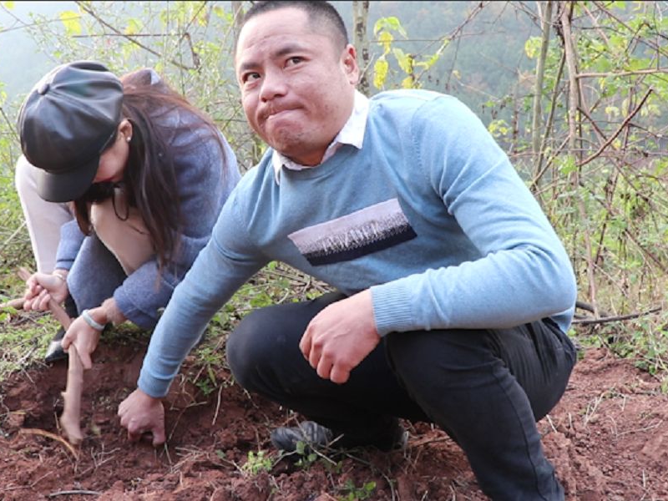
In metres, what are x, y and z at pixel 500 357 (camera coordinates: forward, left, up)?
(1.50, -0.33, -0.21)

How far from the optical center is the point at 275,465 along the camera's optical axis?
2.01m

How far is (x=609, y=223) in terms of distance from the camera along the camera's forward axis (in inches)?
125

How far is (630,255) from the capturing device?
3340 millimetres

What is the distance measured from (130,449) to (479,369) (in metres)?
1.28

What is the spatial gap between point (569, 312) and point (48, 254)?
175 cm

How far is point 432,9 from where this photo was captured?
306 inches

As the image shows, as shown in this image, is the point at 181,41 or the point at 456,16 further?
the point at 456,16

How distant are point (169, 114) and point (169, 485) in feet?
3.49

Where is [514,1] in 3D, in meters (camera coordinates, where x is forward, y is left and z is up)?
(3.88, -0.93, 1.28)

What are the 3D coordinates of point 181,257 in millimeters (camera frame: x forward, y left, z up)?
(2239, 460, -21)

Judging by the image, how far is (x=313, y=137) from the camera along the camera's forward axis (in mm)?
1537

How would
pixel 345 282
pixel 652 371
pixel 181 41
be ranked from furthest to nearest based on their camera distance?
1. pixel 181 41
2. pixel 652 371
3. pixel 345 282

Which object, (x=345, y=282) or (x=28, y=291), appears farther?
(x=28, y=291)

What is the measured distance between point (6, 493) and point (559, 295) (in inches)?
59.1

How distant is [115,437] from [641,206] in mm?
2344

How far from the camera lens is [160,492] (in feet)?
6.27

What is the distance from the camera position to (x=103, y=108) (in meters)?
1.95

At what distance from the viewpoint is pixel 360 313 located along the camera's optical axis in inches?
54.7

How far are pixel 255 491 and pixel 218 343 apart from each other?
2.34ft

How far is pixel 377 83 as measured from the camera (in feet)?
11.7

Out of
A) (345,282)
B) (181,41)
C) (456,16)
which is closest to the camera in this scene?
(345,282)

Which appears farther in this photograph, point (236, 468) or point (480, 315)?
point (236, 468)
